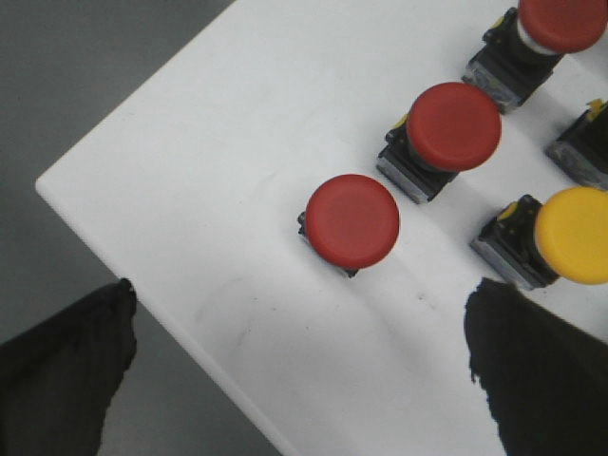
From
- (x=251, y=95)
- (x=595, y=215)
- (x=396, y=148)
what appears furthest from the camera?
(x=251, y=95)

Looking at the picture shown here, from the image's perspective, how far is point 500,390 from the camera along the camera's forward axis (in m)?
0.09

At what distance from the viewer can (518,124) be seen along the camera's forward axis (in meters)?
0.27

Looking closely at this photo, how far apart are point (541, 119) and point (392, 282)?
12.8 cm

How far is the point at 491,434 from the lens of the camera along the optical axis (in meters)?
0.24

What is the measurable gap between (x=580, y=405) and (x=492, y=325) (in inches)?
1.09

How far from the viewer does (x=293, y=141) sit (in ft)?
0.88

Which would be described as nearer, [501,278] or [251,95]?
[501,278]

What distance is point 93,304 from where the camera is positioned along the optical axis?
87mm

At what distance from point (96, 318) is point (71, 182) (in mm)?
204

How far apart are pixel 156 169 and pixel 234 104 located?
58mm

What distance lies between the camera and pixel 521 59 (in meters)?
0.23

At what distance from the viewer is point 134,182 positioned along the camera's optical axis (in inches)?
10.34

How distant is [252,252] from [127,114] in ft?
0.35

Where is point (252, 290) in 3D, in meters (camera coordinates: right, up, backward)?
(-0.029, -0.045, -0.252)

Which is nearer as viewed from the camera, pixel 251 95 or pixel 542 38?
pixel 542 38

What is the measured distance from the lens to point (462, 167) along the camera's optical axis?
190 mm

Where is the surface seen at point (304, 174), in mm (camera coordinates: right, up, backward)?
(0, 18, -263)

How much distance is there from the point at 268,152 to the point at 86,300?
0.19 meters

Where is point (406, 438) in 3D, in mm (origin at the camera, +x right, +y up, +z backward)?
(51, -117, -238)

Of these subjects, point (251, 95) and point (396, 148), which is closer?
point (396, 148)

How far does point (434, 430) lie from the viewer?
0.24 metres

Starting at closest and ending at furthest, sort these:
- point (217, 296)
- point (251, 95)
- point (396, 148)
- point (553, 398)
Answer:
point (553, 398), point (396, 148), point (217, 296), point (251, 95)
